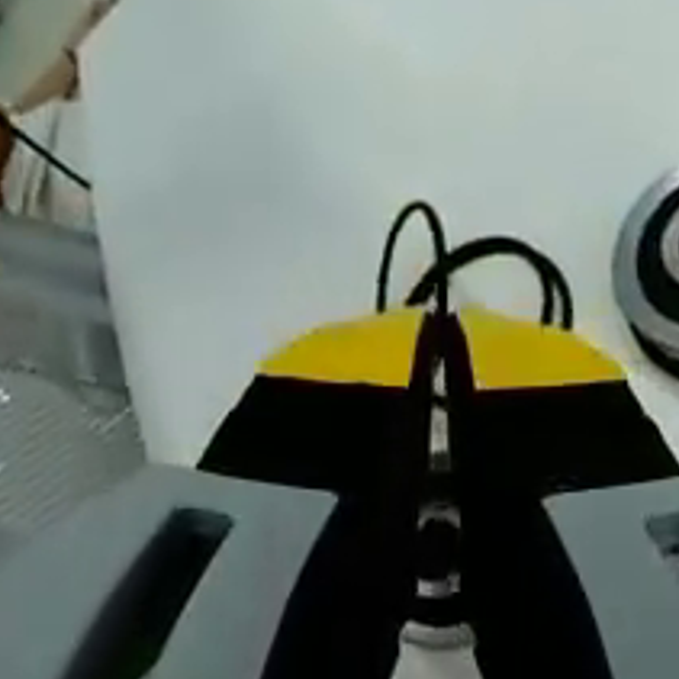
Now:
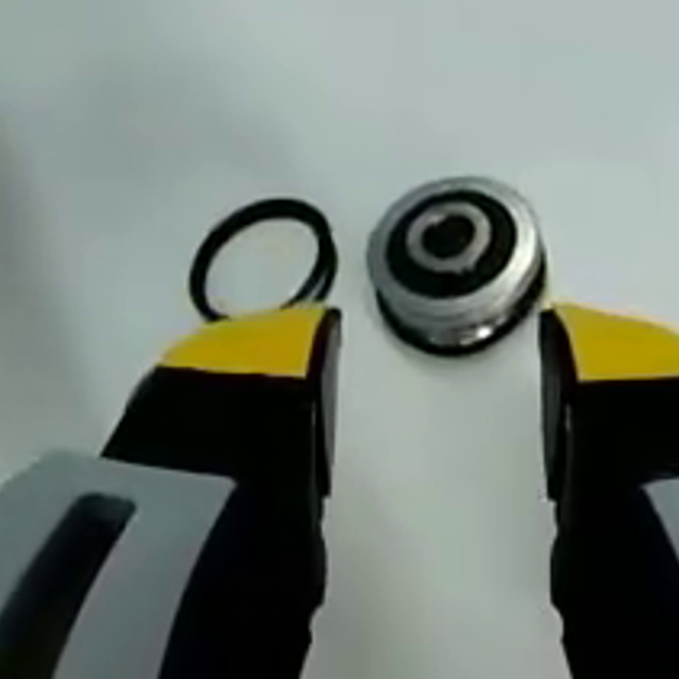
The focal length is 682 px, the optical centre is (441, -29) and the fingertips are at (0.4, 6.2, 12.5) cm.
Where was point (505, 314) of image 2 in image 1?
out of view
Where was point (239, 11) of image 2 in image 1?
[363, 28]
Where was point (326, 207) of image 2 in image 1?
[530, 236]
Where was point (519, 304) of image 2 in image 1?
out of view
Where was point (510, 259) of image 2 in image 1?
out of view
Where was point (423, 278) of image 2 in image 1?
out of view
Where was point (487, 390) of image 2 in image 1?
out of view
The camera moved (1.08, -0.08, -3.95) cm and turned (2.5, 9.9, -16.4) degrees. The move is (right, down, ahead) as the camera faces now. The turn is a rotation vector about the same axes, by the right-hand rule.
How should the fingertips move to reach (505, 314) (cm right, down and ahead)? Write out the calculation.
Same point in image 1: out of view, so can't triangulate
Depth by eye: about 13.7 cm
Right of the camera: about 1.4 cm
Down from the camera: about 7.6 cm
Offset = (right, down, depth) - fingertips = (1.4, 7.6, 13.7) - (0.4, 6.2, 12.5) = (1.0, 1.4, 1.2) cm
Would the fingertips close on that exact spot? maybe
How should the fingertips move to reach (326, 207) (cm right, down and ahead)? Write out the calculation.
Same point in image 1: (530, 236)
Lens distortion: large, but it mostly cancels out here
Corrected for the turn = (530, 236) rotated by (-2.5, -9.9, 16.4) degrees = (330, 269)
Shift in y = 269 - 207 = 62 px
Pixels from centre = 269 - (-29) = 298 px
Depth = (focal length * move down - pixels from centre * move ahead) / shift = (682 * (-0.08) - 298 * (-3.95)) / 62 = (-54.56 - (-1177.1)) / 62 = 1122.54 / 62 = 18.1 cm
Right of the camera: about -3.2 cm
Down from the camera: about 6.6 cm
Offset = (right, down, depth) - fingertips = (-3.2, 6.6, 18.1) - (0.4, 6.2, 12.5) = (-3.6, 0.4, 5.6) cm
Would the fingertips close on that exact spot? no
